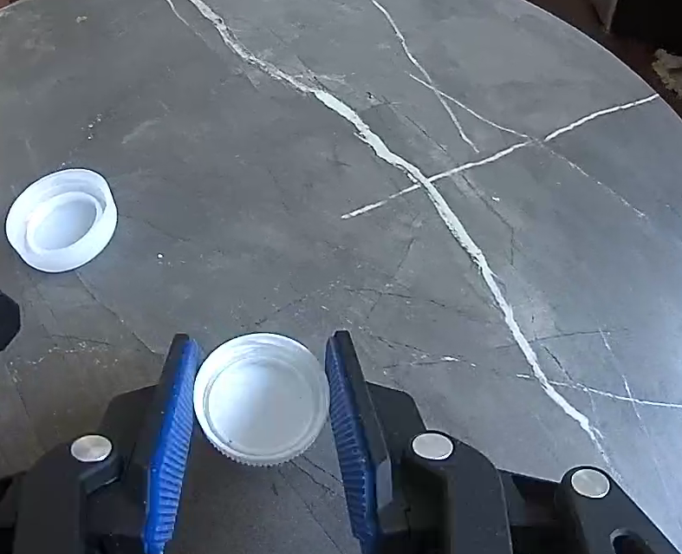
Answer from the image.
> How far off is the spot at pixel (639, 217) from whoever took this picture? No need to be exact.
~18 cm.
> How far away from the viewer does the spot at pixel (465, 551) sit? No need to be exact.
~6 cm.
> Could you check which is nearer to the camera, the spot at pixel (611, 446) or the spot at pixel (509, 123)?
The spot at pixel (611, 446).
> What's the z-distance of the spot at pixel (248, 442) from the camera? No need to be exact.
~12 cm.
